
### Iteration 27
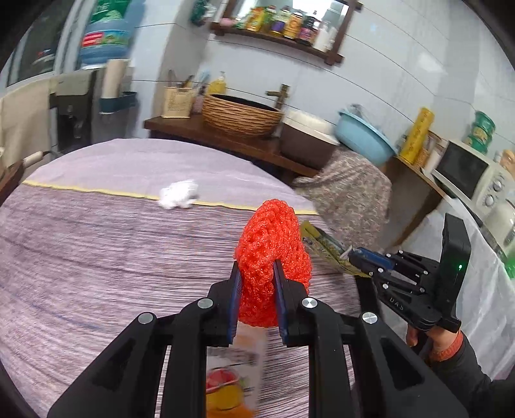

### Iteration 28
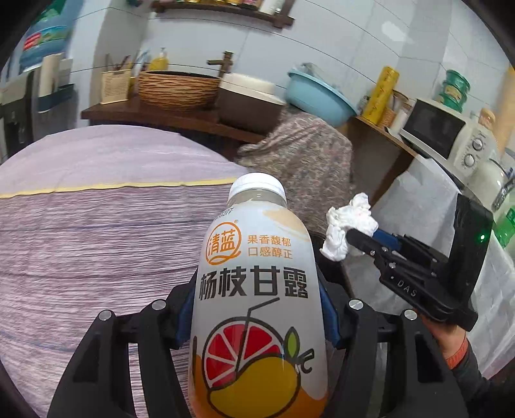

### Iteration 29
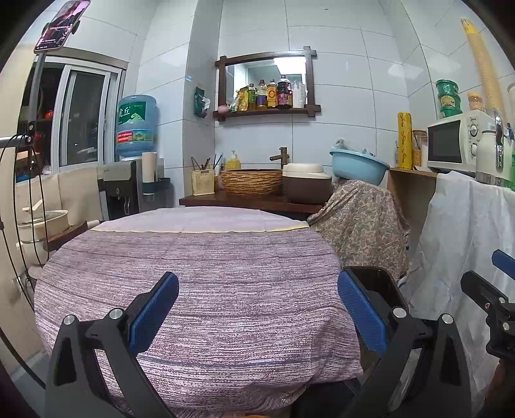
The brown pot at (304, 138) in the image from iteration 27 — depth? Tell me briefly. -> I'd say 66.1 cm.
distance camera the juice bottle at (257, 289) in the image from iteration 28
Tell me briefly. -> It's about 7.2 cm away.
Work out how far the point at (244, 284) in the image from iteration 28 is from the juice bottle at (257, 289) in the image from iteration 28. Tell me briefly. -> 0.6 cm
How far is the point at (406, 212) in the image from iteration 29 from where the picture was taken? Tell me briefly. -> 113.4 cm.
